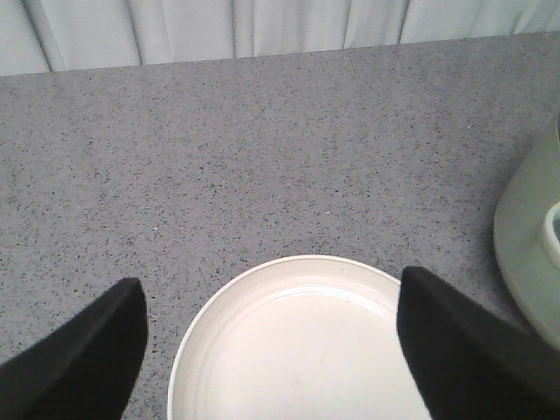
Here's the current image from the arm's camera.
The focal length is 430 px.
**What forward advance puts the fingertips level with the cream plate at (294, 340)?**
6.1 inches

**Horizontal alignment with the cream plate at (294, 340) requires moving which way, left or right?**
Right

